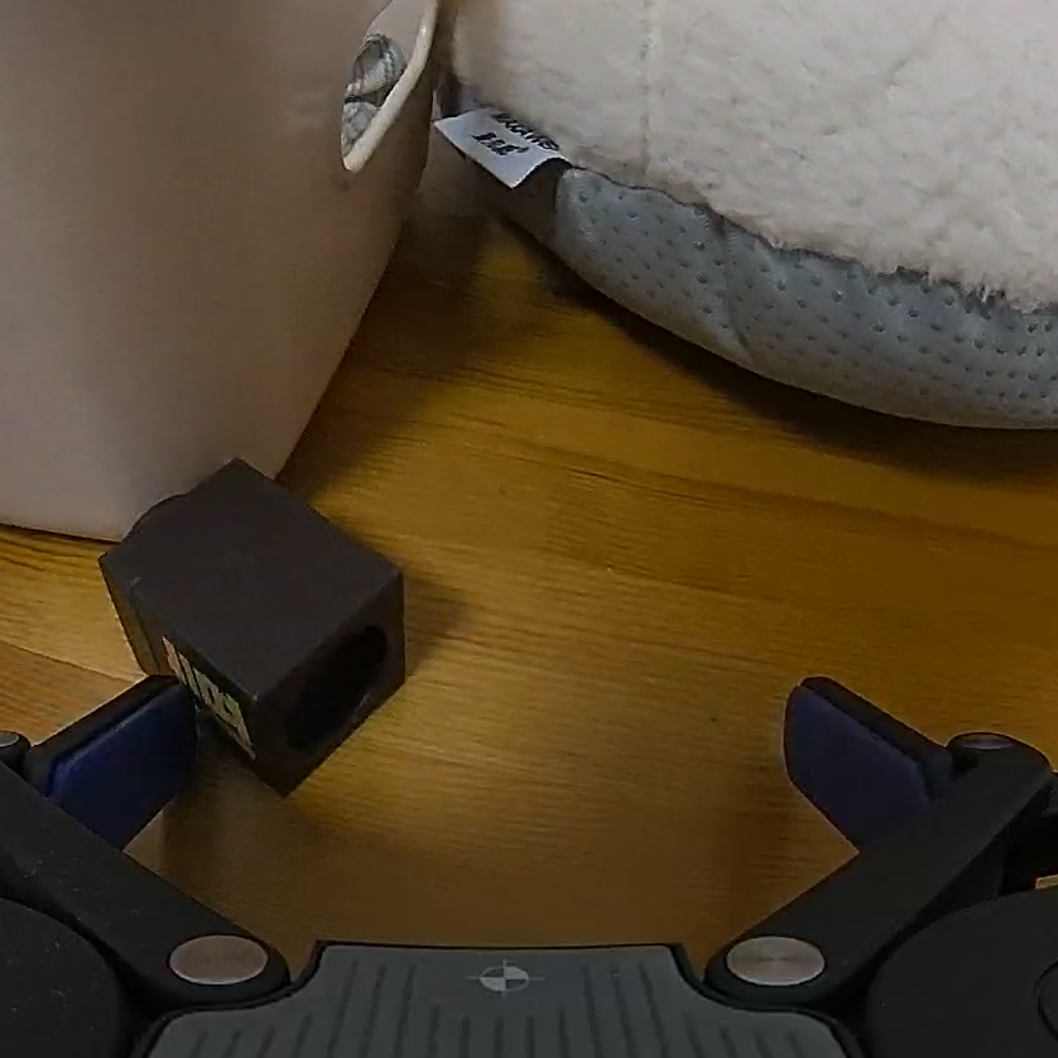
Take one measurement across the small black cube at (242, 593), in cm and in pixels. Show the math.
Actual size ≈ 5.0 cm
Edge pixels: (151, 510), (370, 710)
Apparent size = √((370 − 151)² + (710 − 510)²) = 297 px
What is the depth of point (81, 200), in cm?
11.4
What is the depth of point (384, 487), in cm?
19.8
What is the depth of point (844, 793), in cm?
11.4
